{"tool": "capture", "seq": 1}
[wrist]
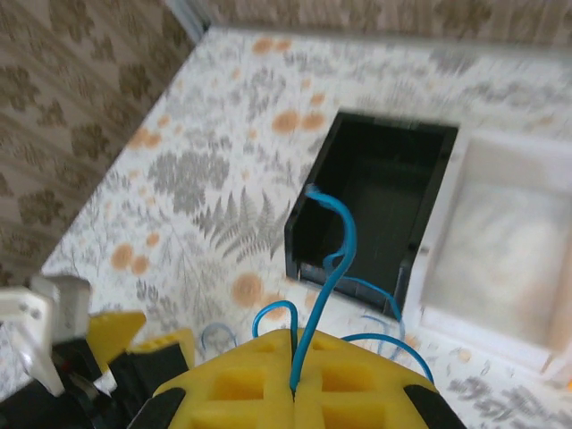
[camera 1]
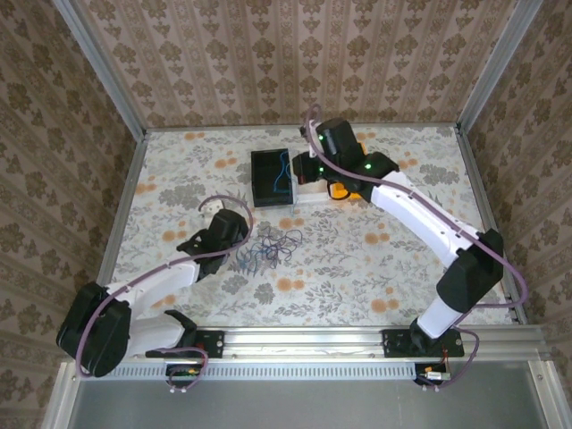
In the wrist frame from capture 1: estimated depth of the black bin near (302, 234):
13.8 in.
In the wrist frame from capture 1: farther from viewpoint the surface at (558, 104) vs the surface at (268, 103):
The surface at (268, 103).
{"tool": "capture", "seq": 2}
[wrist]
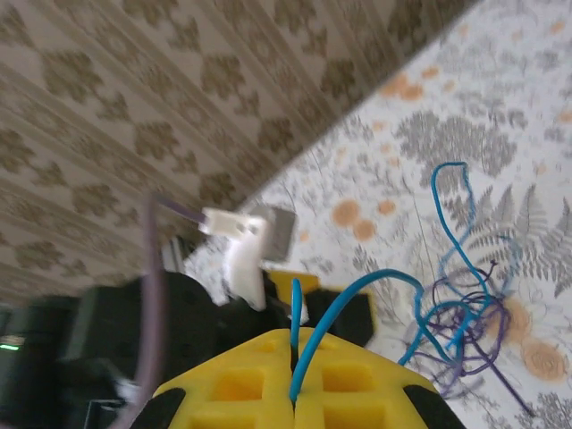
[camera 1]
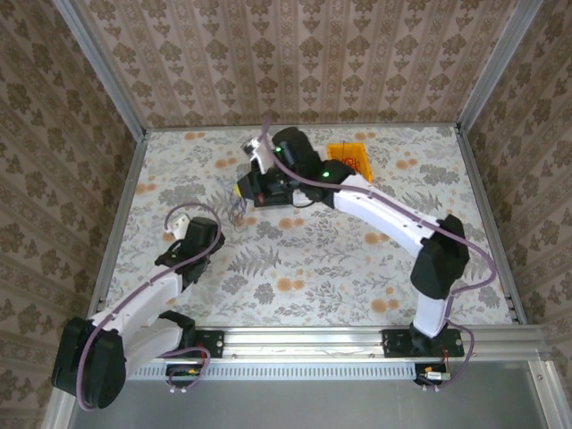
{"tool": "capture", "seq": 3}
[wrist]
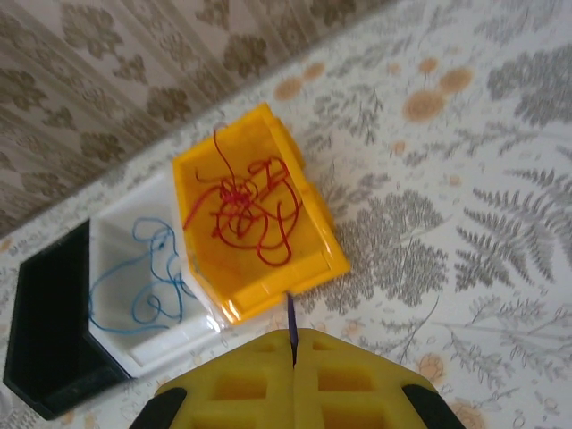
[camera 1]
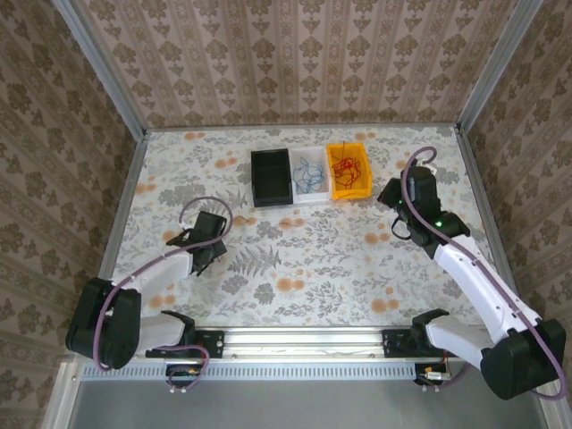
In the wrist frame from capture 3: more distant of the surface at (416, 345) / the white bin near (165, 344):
The white bin near (165, 344).
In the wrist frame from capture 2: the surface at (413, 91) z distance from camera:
19.6 in.
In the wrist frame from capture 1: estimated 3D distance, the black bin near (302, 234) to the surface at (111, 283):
12.2 in.
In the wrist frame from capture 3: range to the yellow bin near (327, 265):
11.6 in.
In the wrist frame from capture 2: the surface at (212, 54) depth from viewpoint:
19.2 in.
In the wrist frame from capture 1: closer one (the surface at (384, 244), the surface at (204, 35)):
The surface at (384, 244).
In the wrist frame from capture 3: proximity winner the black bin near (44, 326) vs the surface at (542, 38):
The surface at (542, 38).
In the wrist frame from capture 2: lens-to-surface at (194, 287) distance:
7.4 in.
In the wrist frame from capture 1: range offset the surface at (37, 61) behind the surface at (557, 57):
5.3 in.
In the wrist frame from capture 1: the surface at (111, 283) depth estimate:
19.3 in.
